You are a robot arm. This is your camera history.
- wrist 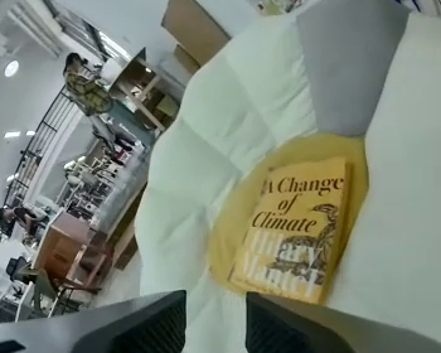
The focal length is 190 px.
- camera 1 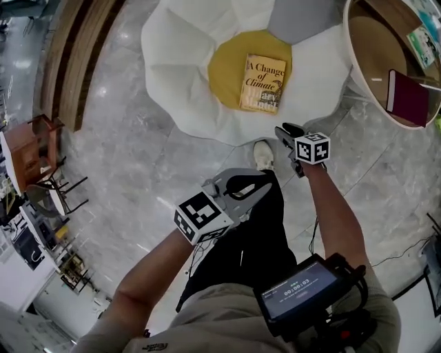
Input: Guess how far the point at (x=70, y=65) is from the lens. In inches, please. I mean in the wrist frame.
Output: 76.7
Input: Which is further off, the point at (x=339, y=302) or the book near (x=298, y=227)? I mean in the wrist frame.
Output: book near (x=298, y=227)
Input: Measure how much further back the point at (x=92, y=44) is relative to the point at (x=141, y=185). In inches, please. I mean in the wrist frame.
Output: 95.2
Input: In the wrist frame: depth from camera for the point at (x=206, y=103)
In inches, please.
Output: 23.3
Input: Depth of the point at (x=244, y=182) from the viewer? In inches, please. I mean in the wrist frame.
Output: 21.0
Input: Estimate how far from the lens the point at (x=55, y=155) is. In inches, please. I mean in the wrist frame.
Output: 200.2
